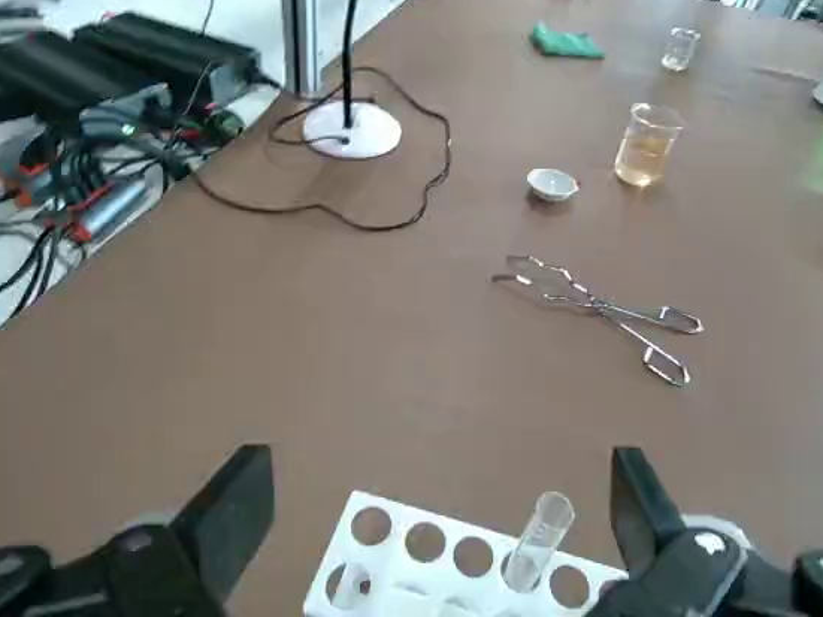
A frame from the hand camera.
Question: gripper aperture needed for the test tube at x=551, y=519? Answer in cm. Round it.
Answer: 2 cm.

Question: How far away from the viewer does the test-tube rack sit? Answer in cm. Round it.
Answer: 32 cm.

